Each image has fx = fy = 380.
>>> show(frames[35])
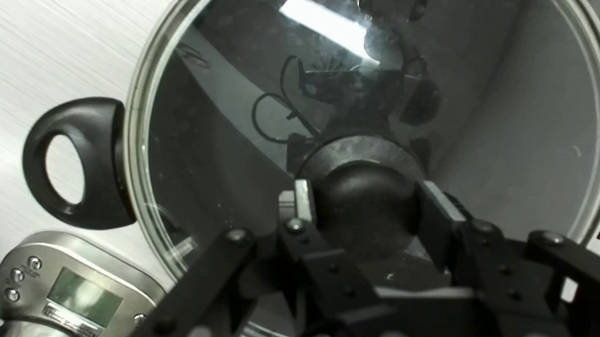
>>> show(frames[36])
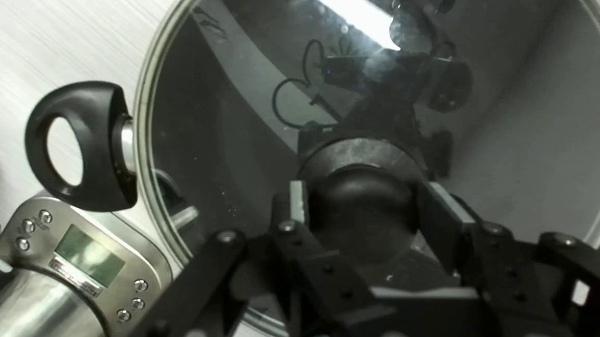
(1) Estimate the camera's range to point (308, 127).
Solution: ~198 mm
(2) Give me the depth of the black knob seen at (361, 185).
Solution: ~151 mm
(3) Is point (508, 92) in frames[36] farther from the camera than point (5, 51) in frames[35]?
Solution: no
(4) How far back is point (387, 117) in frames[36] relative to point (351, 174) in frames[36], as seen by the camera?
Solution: ~37 mm
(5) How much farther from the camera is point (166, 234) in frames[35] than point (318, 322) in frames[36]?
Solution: 123 mm
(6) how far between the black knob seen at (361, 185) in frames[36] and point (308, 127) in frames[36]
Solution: ~58 mm
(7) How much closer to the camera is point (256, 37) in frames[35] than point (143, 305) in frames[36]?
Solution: 185 mm
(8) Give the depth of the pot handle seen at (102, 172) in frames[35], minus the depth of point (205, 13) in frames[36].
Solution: 30 mm
